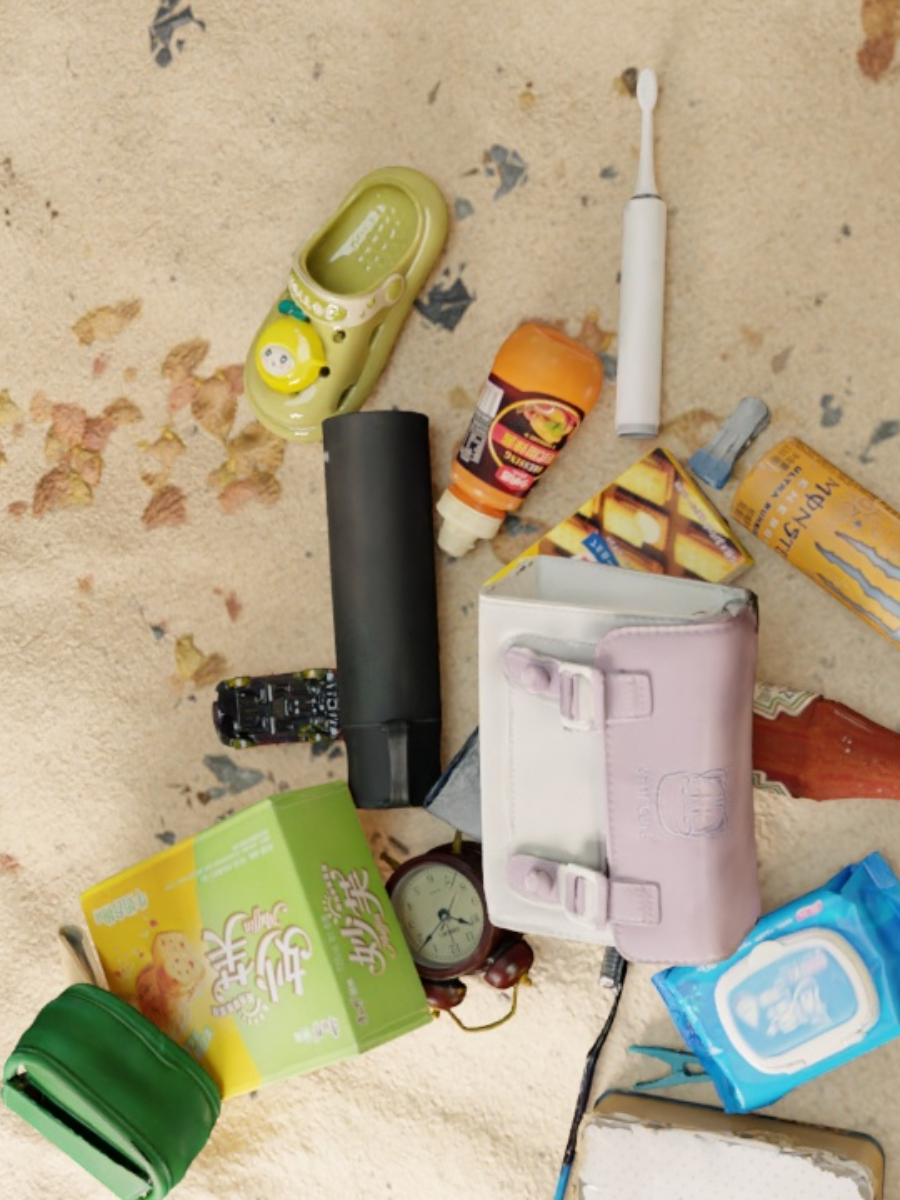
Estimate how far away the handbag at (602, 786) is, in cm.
82.2
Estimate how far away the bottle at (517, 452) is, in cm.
93.0
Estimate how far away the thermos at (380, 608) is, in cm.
94.1
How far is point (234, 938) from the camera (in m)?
0.916
